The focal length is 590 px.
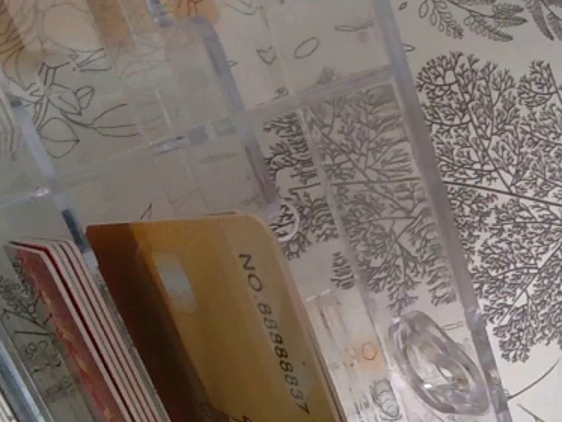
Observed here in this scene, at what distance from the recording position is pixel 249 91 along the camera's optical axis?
0.168 m

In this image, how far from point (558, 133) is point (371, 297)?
0.283 feet

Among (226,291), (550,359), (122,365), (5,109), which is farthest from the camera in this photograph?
(550,359)

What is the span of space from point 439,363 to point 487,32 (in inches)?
4.29

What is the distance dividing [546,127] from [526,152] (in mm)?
11

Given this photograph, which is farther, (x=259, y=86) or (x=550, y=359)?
(x=550, y=359)

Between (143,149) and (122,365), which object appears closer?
(122,365)

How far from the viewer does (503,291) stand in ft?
0.637

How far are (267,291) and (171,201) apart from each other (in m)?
0.091

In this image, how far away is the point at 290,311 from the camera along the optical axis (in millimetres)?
78

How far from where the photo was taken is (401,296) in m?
0.185

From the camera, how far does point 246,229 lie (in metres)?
0.079

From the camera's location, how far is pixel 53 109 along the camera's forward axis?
0.515ft

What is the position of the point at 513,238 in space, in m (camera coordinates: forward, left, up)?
(0.193, -0.079, -0.009)

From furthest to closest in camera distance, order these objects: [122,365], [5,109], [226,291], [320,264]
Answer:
[320,264] > [5,109] > [122,365] > [226,291]

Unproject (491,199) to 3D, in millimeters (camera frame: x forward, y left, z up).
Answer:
(190, -70, 4)

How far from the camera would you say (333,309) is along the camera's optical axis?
0.180 meters

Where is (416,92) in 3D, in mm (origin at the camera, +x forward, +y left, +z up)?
(180, -42, 36)

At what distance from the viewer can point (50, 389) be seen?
0.163 m

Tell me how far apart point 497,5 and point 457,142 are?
0.148 feet

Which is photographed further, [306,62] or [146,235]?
[306,62]

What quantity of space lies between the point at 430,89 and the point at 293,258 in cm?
6.7

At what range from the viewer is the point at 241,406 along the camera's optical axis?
10.0 centimetres
